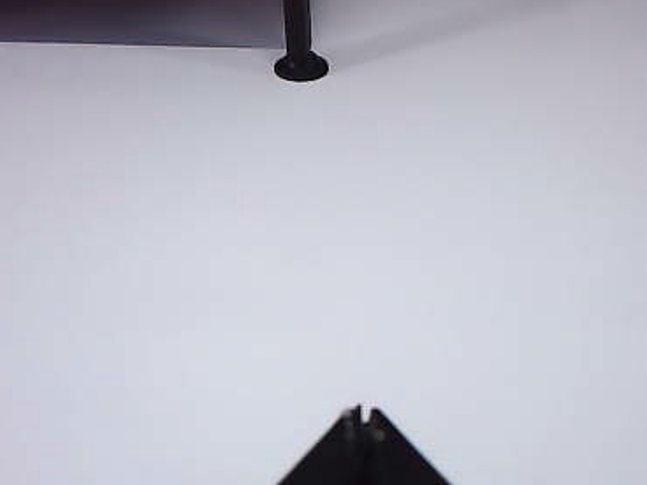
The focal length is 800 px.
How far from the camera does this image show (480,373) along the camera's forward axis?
263mm

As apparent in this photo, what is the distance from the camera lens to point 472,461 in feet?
0.778

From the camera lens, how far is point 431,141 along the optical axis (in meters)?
0.379

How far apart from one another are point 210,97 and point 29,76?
10.1 centimetres

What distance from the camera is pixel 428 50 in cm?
45.6

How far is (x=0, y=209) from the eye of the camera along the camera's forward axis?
0.345 meters

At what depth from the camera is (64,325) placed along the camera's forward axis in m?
0.289

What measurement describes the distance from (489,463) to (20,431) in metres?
0.146

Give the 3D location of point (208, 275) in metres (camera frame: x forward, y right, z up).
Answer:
(0.308, -0.044, -0.013)

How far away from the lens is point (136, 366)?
272 millimetres

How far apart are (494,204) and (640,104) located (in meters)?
0.120

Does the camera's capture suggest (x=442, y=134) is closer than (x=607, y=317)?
No

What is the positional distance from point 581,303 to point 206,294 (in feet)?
0.454

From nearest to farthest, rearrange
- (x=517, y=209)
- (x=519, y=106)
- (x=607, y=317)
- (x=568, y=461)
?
1. (x=568, y=461)
2. (x=607, y=317)
3. (x=517, y=209)
4. (x=519, y=106)

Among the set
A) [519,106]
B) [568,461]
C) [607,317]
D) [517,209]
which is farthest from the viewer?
[519,106]

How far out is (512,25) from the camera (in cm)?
47.9

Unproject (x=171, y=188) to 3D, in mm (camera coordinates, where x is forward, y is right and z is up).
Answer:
(354, -66, 23)

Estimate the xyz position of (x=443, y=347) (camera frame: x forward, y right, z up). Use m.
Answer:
(0.274, 0.042, -0.036)

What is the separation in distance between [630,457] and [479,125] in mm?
197

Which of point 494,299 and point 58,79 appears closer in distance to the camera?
point 494,299

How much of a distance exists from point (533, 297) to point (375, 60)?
0.667ft

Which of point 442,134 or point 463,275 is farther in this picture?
point 442,134

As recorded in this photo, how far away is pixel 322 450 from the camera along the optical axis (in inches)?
4.39
